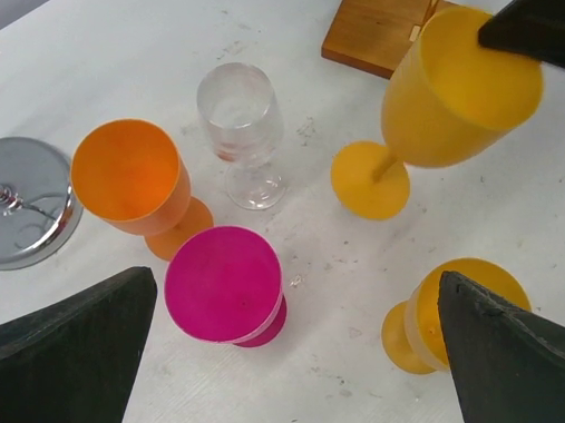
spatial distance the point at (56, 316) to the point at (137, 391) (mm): 417
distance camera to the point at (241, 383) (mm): 475
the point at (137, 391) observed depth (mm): 477
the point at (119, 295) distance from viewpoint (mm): 124
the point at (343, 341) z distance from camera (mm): 483
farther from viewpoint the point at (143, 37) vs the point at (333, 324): point at (143, 37)
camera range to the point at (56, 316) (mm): 102
